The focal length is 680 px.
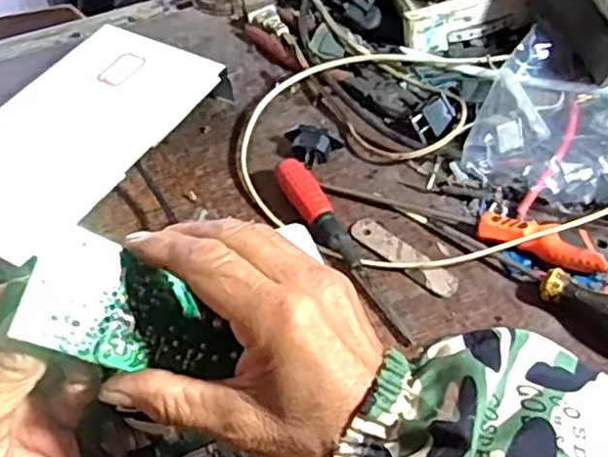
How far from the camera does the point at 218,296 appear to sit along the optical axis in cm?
27.8

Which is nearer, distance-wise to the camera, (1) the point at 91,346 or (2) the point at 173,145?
(1) the point at 91,346

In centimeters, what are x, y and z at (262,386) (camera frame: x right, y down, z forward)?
(-1.6, 6.5, 28.1)

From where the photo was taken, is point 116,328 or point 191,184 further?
point 191,184

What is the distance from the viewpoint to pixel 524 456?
26.9 centimetres

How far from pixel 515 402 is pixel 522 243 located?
180 mm

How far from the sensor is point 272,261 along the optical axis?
300 mm

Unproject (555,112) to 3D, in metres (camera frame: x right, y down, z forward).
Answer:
(0.198, -0.091, 0.514)

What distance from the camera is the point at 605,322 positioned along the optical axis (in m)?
0.399

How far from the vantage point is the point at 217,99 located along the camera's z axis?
0.592 m

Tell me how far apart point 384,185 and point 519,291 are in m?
0.134

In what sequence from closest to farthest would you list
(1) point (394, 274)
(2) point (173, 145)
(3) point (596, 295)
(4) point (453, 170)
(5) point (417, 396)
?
(5) point (417, 396) < (3) point (596, 295) < (1) point (394, 274) < (4) point (453, 170) < (2) point (173, 145)

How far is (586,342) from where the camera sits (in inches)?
16.21

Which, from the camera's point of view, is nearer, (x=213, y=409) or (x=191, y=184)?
(x=213, y=409)

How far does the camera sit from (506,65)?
0.537 metres

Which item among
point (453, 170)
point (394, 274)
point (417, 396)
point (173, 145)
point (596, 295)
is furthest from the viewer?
point (173, 145)

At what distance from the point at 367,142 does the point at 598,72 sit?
0.187 metres

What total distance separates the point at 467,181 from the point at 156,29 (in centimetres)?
34.3

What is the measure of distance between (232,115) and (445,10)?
0.203m

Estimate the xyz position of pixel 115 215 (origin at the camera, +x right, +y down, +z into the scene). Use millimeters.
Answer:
(-136, -8, 523)

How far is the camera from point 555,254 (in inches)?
17.25

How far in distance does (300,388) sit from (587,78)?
0.375 m

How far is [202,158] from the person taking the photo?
554mm
